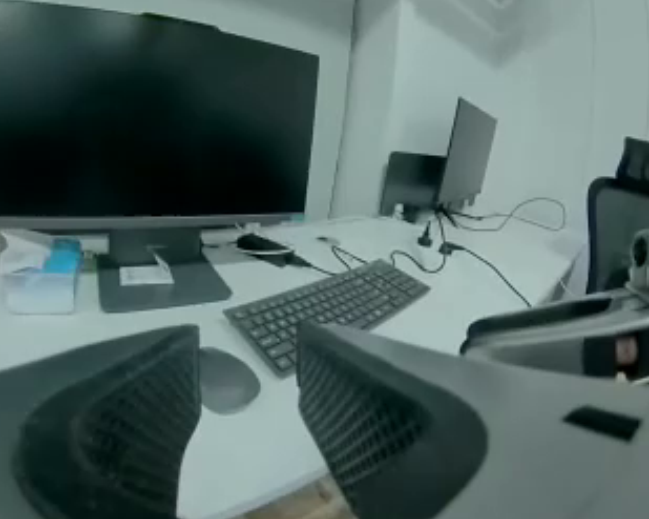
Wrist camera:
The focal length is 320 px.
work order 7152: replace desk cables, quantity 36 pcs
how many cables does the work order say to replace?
the work order calls for 36 pcs.

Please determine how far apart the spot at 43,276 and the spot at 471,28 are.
74.8 inches

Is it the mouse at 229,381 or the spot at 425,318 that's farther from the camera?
The spot at 425,318

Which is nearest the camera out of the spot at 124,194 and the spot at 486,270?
The spot at 124,194

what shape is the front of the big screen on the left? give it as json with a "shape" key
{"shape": "rectangle"}

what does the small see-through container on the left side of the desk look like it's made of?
clear plastic

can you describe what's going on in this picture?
it's an office-style workspace with a white desk, a big dark screen, and a keyboard and mouse in front of it. more screens and some loose black cables sit further along the desk, with an office chair off to the right. two dark gripper fingers with textured pads reach in from the bottom.

